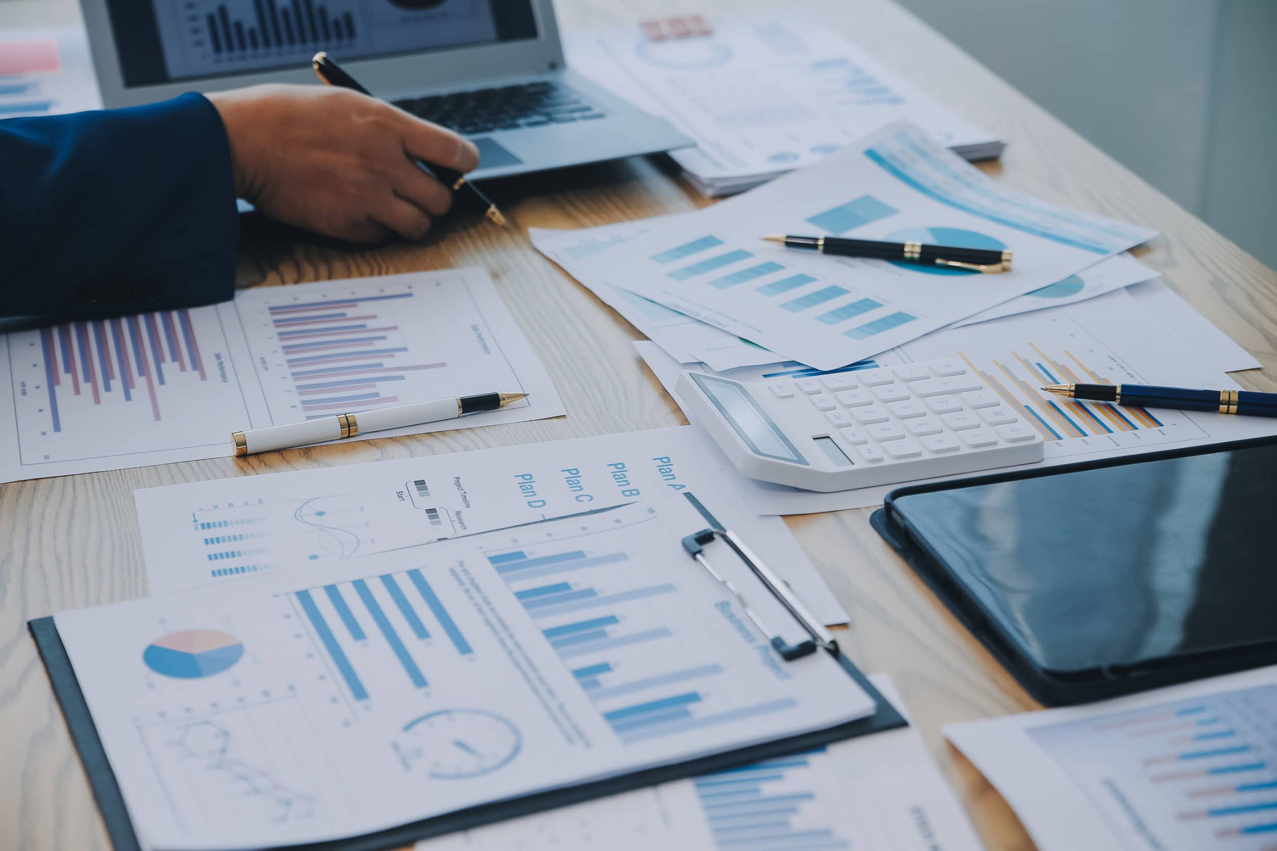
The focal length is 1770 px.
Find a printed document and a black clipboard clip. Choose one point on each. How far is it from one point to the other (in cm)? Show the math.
Printed document: pixel (442, 508), depth ≈ 76.4 cm
Black clipboard clip: pixel (772, 586), depth ≈ 71.5 cm
Difference across the image ≈ 14.2 cm
Depth difference = 76.4 − 71.5 = 4.9 cm
Straight-line distance = √(difference across the image² + depth difference²) = √(14.2² + 4.9²) = 15.0 cm
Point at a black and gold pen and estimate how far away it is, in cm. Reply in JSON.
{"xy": [903, 252], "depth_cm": 96.3}
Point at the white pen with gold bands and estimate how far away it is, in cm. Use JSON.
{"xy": [367, 421], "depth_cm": 81.7}
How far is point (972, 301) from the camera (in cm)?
93.0
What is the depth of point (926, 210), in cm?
102.3
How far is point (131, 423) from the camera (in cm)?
82.3
